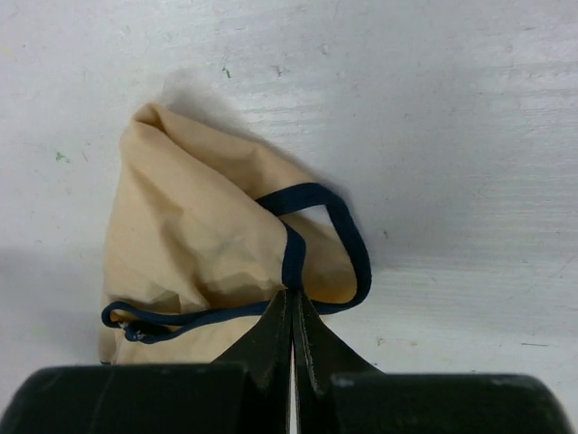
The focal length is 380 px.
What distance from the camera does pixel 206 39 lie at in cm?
10.8

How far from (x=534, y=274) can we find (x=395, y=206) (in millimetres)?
55

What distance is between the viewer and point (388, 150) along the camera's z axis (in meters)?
0.12

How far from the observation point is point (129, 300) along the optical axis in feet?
0.61

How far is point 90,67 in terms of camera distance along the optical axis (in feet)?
0.41

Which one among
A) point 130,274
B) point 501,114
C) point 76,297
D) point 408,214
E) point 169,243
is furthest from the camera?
point 76,297

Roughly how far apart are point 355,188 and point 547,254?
0.07 m

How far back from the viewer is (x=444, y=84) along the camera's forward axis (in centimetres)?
10.0

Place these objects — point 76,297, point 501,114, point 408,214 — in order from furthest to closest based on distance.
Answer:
point 76,297
point 408,214
point 501,114

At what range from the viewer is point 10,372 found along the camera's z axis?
13.44 inches

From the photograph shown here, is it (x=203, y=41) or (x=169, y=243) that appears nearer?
(x=203, y=41)

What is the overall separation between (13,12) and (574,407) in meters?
0.27

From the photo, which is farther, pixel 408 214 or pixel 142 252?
pixel 142 252

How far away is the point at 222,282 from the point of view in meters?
0.16

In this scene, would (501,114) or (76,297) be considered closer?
(501,114)

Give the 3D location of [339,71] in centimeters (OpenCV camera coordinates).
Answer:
(1.4, -4.0, 10.5)

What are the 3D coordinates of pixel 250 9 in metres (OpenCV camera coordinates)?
(-0.010, -0.055, 0.100)

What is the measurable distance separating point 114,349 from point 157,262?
4.83 inches

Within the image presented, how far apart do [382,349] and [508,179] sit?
102 millimetres

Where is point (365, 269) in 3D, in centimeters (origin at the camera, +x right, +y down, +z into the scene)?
(2.9, 2.0, 14.4)

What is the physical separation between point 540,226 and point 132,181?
0.14 meters

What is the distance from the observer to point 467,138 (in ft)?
0.35

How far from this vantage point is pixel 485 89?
0.10m
